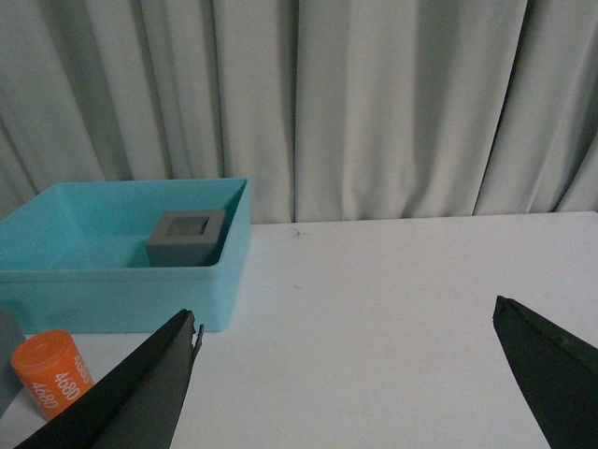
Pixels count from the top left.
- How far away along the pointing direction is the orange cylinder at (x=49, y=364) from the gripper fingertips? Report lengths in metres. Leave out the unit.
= 0.140
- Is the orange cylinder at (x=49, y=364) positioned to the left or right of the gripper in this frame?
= left
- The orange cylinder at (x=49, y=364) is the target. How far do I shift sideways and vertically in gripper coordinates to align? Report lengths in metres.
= 0.225 left; 0.191 down
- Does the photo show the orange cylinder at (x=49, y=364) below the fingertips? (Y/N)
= Y
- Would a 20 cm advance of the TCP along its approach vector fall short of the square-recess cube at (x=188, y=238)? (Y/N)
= Y
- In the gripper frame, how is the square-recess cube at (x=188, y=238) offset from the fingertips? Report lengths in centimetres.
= 15.2 left; 18.0 down; 33.1 forward
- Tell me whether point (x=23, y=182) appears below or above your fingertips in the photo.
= above
